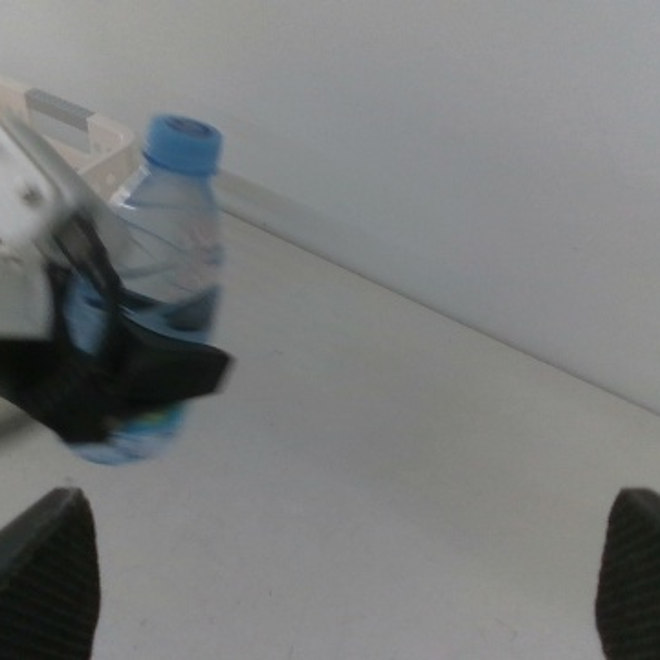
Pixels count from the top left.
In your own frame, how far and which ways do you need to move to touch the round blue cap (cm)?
left 5.6, up 2.7, forward 24.7
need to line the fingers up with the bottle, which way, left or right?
left
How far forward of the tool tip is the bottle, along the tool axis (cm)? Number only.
22.3
